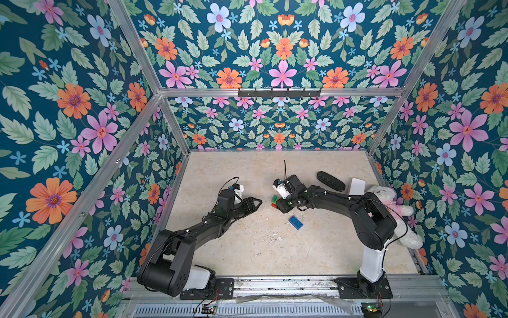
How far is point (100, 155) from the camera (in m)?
0.654
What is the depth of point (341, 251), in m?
0.847
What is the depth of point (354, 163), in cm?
117.5
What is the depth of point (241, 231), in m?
0.905
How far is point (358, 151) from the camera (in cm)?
124.6
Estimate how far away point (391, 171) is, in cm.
107.2
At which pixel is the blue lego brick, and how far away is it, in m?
(297, 224), 0.904 m
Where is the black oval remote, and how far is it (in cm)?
(324, 177), 105.8 cm
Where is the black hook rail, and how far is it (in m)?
(302, 93), 0.932 m
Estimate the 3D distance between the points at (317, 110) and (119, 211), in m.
1.010
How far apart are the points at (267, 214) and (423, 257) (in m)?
0.721
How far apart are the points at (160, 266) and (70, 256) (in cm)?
34.3
